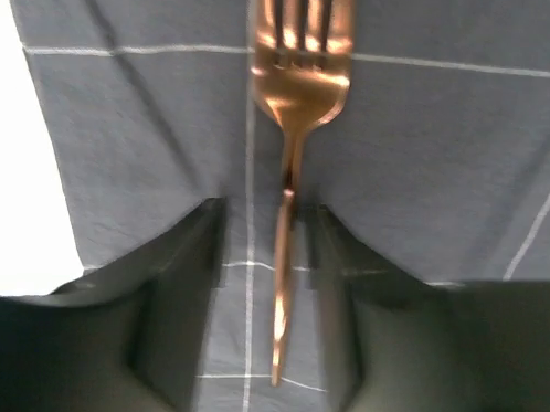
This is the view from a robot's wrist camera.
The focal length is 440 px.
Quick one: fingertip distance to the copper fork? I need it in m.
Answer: 0.053
